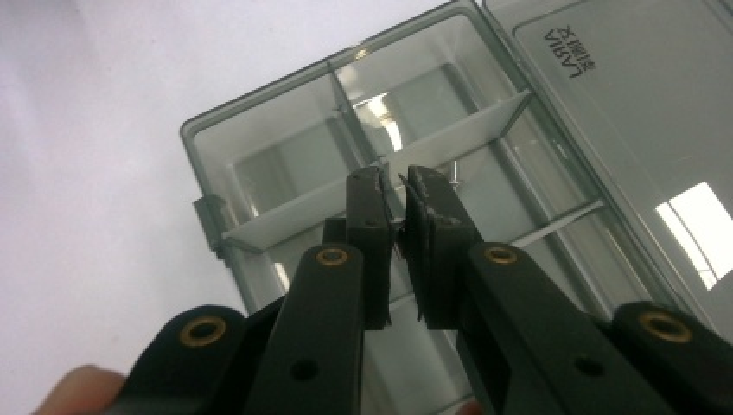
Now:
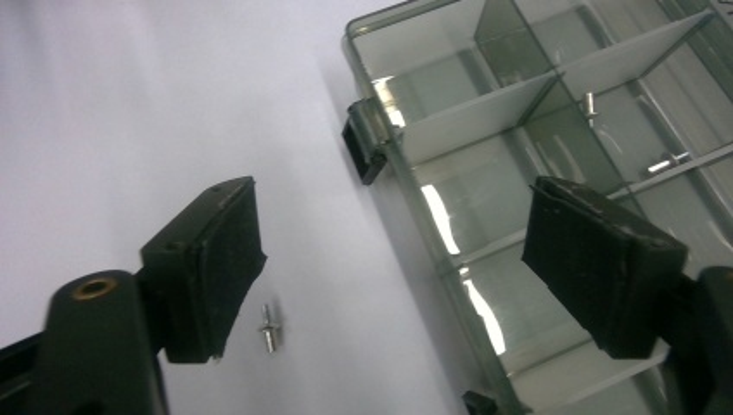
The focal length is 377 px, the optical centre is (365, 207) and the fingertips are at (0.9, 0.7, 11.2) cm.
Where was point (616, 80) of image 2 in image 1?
[480, 140]
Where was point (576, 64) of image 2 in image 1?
[407, 150]
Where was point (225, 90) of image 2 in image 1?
[103, 173]
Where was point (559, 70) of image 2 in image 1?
[382, 160]
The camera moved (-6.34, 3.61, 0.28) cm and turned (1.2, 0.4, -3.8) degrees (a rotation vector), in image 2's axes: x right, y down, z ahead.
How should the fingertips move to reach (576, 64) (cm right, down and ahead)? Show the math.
In image 1: (407, 150)
Lens distortion: small
Without the rotation = (407, 150) rotated by (-1.2, -0.4, 3.8) degrees = (408, 161)
Disparity in x = 408 - 576 = -168 px
Pixels from centre = 408 - 365 = 43 px
Depth = (focal length * move right - pixels from centre * move ahead) / disparity = (377 * (-6.34) - 43 * 0.28) / (-168) = (-2390.18 - 12.04) / (-168) = -2402.22 / (-168) = 14.3 cm
Right of the camera = (x - centre x) * depth / focal length = (576 - 365) * 14.3 / 377 = 8.0 cm
Down from the camera = (y - centre y) * depth / focal length = (64 - 207) * 14.3 / 377 = -5.4 cm
Offset = (right, down, depth) - fingertips = (8.0, -5.4, 14.3) - (0.9, 0.7, 11.2) = (7.1, -6.1, 3.1) cm
Would the fingertips close on that exact spot? no
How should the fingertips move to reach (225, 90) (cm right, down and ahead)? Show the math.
In image 1: (103, 173)
Lens distortion: small
Without the rotation = (103, 173) rotated by (-1.2, -0.4, 3.8) degrees = (102, 163)
Disparity in x = 102 - 225 = -123 px
Pixels from centre = 102 - 365 = -263 px
Depth = (focal length * move right - pixels from centre * move ahead) / disparity = (377 * (-6.34) - (-263) * 0.28) / (-123) = (-2390.18 - (-73.64)) / (-123) = -2316.54 / (-123) = 18.8 cm
Right of the camera = (x - centre x) * depth / focal length = (225 - 365) * 18.8 / 377 = -7.0 cm
Down from the camera = (y - centre y) * depth / focal length = (90 - 207) * 18.8 / 377 = -5.8 cm
Offset = (right, down, depth) - fingertips = (-7.0, -5.8, 18.8) - (0.9, 0.7, 11.2) = (-7.9, -6.5, 7.6) cm
Would the fingertips close on that exact spot? no
